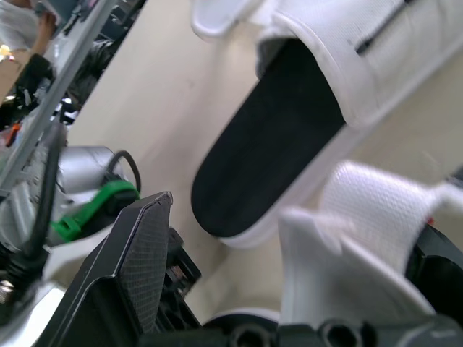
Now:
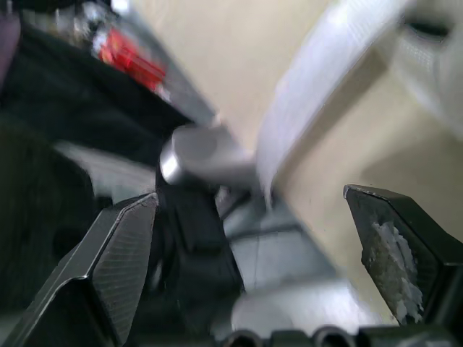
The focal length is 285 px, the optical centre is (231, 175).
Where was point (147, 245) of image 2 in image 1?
on the gripper
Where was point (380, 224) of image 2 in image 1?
on the gripper
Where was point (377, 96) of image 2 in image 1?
out of view
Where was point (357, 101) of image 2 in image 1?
out of view
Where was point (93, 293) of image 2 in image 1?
on the gripper
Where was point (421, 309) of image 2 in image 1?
on the gripper
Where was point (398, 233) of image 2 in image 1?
on the gripper
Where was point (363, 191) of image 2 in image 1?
on the gripper
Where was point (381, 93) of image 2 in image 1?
out of view
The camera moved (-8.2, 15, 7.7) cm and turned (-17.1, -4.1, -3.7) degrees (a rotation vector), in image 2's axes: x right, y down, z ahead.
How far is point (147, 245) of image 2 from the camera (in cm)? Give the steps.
In image 1: it moves with the camera, so can't triangulate
Depth: about 9.2 cm
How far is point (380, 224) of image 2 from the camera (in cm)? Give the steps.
In image 1: it moves with the camera, so can't triangulate
Depth: about 8.0 cm
